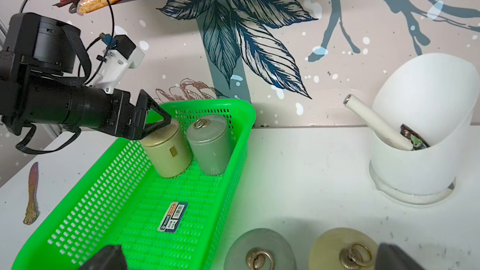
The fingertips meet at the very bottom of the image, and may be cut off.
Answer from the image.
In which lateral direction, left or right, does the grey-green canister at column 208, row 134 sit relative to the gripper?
Left.

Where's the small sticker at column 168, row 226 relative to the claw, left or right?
That's left.

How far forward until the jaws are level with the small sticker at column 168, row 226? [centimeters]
Still 25.2 cm.

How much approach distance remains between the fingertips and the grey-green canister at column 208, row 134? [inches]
Still 13.5 in.

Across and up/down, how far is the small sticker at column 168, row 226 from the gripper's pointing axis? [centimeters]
It's 13.5 cm left and 28.0 cm down.

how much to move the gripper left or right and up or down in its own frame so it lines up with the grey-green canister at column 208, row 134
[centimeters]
You'd move 7.4 cm left and 16.7 cm down.

